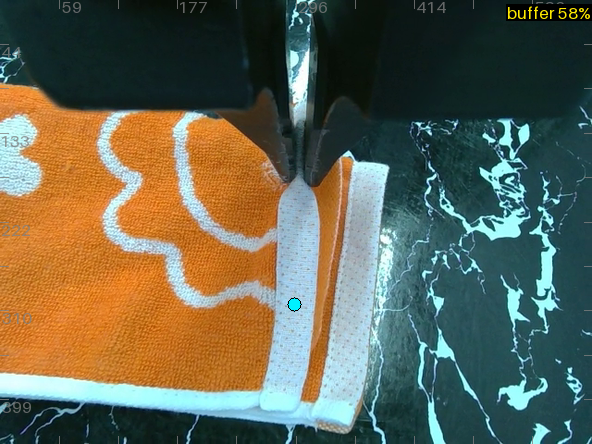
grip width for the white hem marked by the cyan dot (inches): 0.6
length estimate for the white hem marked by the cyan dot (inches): 3.4
